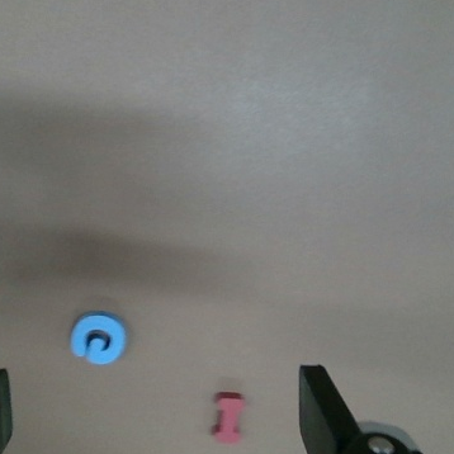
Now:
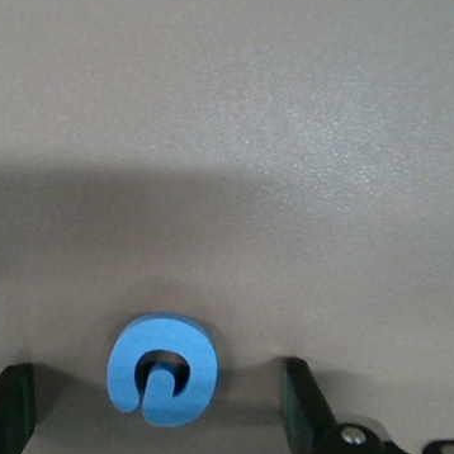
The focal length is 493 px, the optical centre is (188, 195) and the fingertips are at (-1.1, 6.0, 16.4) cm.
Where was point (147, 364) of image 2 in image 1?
[92, 335]
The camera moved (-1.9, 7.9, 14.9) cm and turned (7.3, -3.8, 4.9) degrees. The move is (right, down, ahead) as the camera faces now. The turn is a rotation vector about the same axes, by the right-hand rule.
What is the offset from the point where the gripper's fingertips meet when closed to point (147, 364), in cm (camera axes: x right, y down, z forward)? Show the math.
In image 1: (92, 335)
Lens distortion: small
With the camera's turn undone = (92, 335) rotated by (-7.3, 3.8, -4.9) degrees = (137, 411)
Disparity in y = 411 - 364 = 47 px
Pixels from centre = 411 - 195 = 216 px
Depth = (focal length * move down - pixels from centre * move ahead) / disparity = (493 * 7.9 - 216 * 14.9) / 47 = (3894.7 - 3218.4) / 47 = 676.3 / 47 = 14.4 cm
Right of the camera = (x - centre x) * depth / focal length = (147 - 188) * 14.4 / 493 = -1.2 cm
Down from the camera = (y - centre y) * depth / focal length = (364 - 195) * 14.4 / 493 = 4.9 cm
Offset = (right, down, depth) - fingertips = (-1.2, 4.9, 14.4) - (-1.1, 6.0, 16.4) = (-0.1, -1.1, -2.0) cm
Is that point where the fingertips would close? maybe
